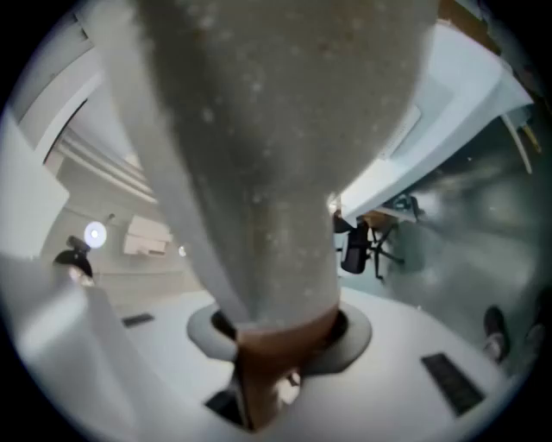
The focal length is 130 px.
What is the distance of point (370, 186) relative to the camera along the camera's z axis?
1.811 ft

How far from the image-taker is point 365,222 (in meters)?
1.118

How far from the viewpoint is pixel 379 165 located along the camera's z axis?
1.526 feet

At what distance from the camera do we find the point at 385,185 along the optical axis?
16.79 inches

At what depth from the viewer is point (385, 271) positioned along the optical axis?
1.042 metres

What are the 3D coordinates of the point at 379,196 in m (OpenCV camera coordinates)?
(0.465, -0.102, 0.496)

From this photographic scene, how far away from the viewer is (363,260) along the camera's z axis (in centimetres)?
97.5

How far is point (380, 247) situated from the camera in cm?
111.4

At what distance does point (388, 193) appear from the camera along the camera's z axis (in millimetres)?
455

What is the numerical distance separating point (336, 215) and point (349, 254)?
39.4 cm

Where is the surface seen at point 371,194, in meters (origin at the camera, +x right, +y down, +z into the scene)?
(0.452, -0.117, 0.541)

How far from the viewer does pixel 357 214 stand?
0.783 m

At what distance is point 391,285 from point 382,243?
0.428m

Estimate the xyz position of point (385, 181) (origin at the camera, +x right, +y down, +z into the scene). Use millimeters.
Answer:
(440, -152, 431)
